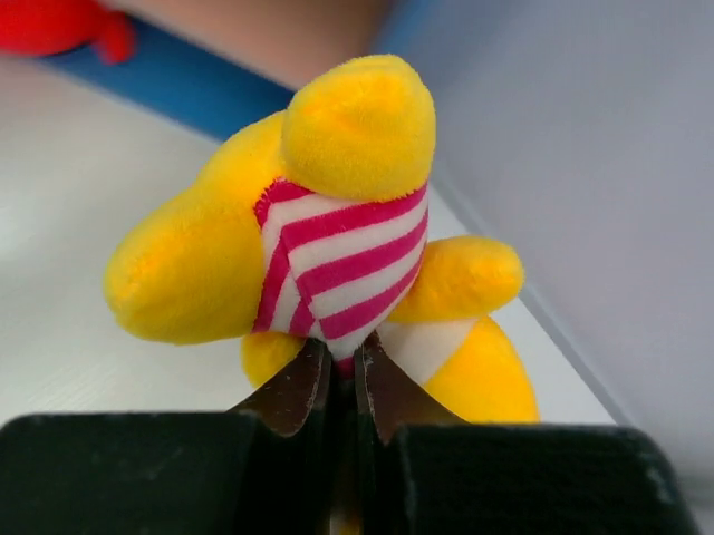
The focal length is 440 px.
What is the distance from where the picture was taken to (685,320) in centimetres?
46.9

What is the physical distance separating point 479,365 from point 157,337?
0.309 feet

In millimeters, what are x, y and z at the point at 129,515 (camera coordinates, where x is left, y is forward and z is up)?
(16, 30, -17)

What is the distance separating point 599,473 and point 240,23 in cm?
40.1

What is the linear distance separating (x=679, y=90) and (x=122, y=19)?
0.51 meters

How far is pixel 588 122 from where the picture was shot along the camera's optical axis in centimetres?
42.7

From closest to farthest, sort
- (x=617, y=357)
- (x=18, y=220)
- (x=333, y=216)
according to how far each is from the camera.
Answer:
(x=333, y=216), (x=18, y=220), (x=617, y=357)

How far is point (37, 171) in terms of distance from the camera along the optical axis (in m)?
0.40

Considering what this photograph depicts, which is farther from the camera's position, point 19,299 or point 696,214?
point 696,214

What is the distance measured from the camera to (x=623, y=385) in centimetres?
58.3

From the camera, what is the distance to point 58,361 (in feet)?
1.20

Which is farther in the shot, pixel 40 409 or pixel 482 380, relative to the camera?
pixel 40 409

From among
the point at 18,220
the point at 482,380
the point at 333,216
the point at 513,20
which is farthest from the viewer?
the point at 513,20

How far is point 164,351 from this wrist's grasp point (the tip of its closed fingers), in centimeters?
30.8

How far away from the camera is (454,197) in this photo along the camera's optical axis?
589 mm

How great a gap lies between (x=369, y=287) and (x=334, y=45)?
0.34 metres

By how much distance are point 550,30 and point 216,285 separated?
0.43 metres

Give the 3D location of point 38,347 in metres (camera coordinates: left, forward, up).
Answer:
(0.267, 0.363, -0.064)

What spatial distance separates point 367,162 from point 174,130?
16.66 inches

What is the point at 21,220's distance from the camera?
381 mm

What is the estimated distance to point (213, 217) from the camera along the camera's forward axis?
10.3 centimetres

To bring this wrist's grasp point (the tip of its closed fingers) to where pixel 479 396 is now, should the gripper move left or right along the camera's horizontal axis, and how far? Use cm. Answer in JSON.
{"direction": "right", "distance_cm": 4.2}

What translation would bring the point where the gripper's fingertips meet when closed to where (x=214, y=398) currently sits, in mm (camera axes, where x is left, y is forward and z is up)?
(128, 255, -98)

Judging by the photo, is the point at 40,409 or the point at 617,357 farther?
the point at 617,357

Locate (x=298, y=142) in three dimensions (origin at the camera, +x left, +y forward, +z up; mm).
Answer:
(13, 98, 29)

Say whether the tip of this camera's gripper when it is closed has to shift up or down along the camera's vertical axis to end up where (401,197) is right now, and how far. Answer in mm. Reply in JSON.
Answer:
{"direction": "up", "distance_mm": 39}

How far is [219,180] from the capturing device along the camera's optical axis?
0.373ft
